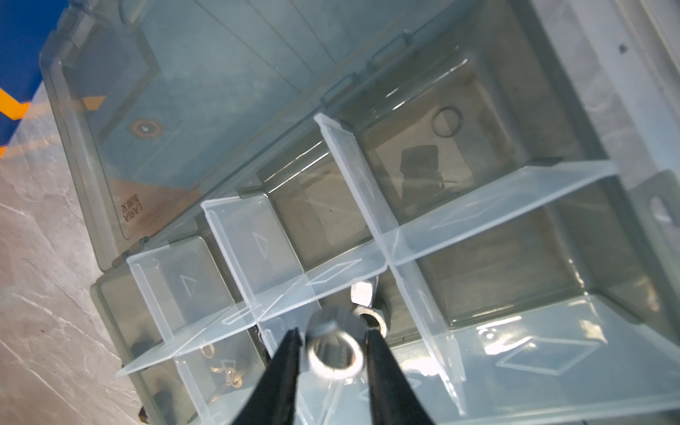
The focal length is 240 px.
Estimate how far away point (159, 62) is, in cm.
18.7
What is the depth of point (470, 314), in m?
0.139
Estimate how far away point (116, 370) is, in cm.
28.1
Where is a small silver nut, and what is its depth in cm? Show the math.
Location: (376, 317)
Edge pixels: (356, 306), (389, 326)
Apparent size = √((389 − 356)² + (326 − 306)²) = 39 px
Actual size ≈ 2.3 cm
Depth = focal length × actual size / apparent size = 240 × 2.3 / 39 = 14.2 cm
